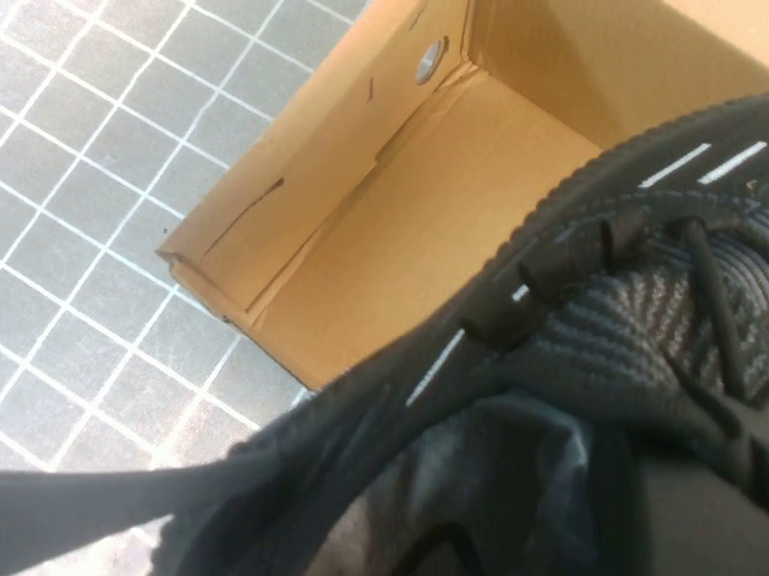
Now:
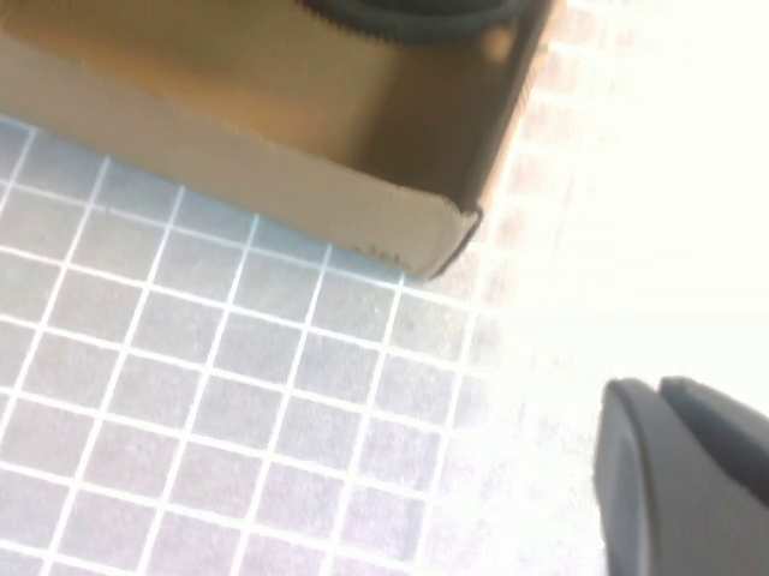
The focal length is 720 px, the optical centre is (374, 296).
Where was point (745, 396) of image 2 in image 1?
out of view
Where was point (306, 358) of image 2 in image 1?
out of view
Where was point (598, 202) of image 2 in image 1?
out of view
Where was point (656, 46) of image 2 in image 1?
out of view
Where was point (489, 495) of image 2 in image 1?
out of view
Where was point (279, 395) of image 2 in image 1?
out of view
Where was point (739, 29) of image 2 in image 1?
out of view
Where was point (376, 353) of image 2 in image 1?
out of view
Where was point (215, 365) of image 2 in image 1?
out of view
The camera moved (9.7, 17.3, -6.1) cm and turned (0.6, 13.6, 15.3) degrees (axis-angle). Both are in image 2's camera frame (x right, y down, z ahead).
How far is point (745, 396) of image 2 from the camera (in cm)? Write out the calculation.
Match in image 1: out of view, so can't triangulate
Depth ≈ 44.6 cm
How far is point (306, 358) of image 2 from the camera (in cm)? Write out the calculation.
Match in image 1: out of view, so can't triangulate
Depth ≈ 42.4 cm
